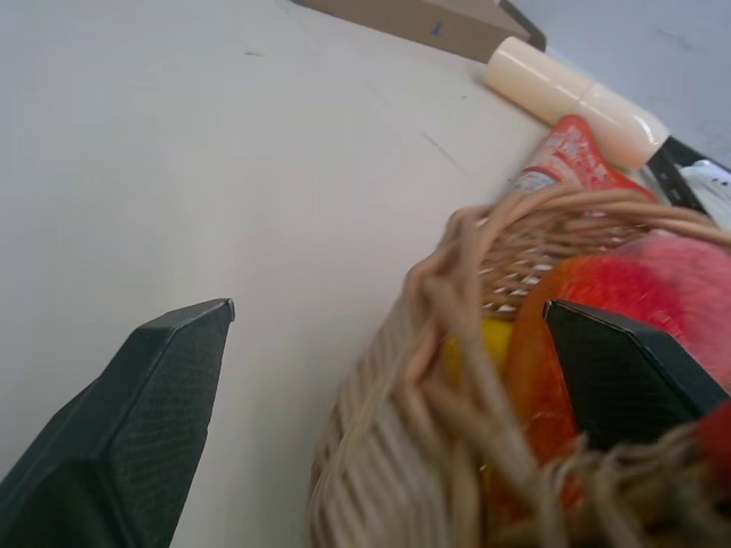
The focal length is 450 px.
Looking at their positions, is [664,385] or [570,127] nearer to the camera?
[664,385]

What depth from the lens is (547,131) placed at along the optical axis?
0.481 metres

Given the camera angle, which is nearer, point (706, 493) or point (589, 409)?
point (706, 493)

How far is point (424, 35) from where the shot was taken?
52.2 centimetres

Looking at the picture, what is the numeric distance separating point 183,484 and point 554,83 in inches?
20.82

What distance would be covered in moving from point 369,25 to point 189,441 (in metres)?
0.513

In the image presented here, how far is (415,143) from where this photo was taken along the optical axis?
1.180 feet

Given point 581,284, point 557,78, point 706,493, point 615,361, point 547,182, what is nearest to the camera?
point 706,493

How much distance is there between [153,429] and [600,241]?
162 millimetres

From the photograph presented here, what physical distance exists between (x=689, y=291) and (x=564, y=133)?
33.0cm

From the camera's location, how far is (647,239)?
0.156 meters

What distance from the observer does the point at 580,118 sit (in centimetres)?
46.2

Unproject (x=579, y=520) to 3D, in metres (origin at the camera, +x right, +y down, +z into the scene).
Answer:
(0.033, 0.037, 0.067)

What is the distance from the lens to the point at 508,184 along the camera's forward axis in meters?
0.372

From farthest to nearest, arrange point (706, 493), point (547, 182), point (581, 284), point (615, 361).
point (547, 182) → point (581, 284) → point (615, 361) → point (706, 493)

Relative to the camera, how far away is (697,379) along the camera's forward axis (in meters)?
0.066

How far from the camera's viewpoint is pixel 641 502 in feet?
0.200

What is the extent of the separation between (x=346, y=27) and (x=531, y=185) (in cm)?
27.0

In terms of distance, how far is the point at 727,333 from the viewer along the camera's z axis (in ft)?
0.405

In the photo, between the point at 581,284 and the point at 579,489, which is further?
the point at 581,284

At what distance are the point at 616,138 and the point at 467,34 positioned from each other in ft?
0.687

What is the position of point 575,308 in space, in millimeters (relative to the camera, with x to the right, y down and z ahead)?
(45, 7, 94)

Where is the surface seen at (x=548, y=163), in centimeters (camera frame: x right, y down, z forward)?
(15.1, -8.7, 35.8)
